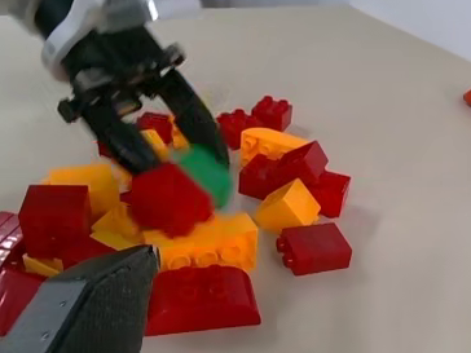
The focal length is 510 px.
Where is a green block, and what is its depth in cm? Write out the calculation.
Position in the image: (198, 164)
Opposite edges: (186, 151), (229, 196)
Size in pixels = √((229 − 186)² + (196 − 151)²) = 62 px
Real size ≈ 4.2 cm
Distance from the camera = focal length × real size ÷ size in pixels = 510 × 4.2 ÷ 62 = 34.5 cm
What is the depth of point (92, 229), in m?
0.284
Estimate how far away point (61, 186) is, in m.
0.282
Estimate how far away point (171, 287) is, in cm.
27.0
